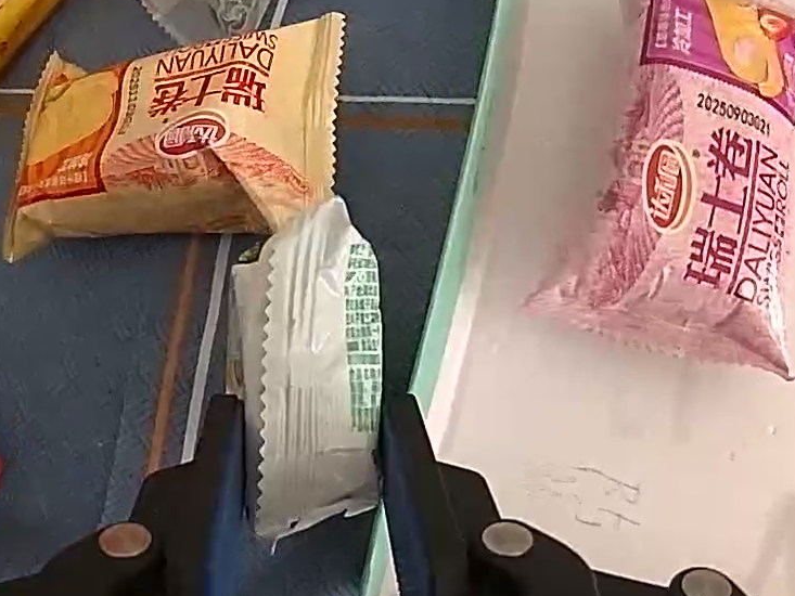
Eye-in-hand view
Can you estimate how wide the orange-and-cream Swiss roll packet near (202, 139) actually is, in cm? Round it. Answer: 5 centimetres
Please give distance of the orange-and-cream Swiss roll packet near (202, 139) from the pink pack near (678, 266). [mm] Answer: 110 millimetres
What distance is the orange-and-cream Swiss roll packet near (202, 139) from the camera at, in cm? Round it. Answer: 15 centimetres
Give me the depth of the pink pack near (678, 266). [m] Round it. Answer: 0.12 metres
